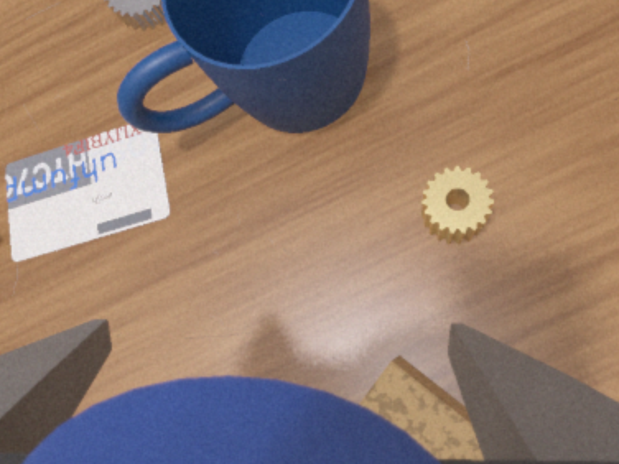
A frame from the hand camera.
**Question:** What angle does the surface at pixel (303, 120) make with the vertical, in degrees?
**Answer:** 9°

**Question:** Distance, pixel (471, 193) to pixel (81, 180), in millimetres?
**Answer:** 188 millimetres

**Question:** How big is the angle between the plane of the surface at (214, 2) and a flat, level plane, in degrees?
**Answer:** 86°

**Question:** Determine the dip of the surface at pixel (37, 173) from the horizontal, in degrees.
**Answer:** 0°

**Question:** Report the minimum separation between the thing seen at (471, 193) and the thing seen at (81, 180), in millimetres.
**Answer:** 118 millimetres

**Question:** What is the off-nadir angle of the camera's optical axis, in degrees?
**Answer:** 17°

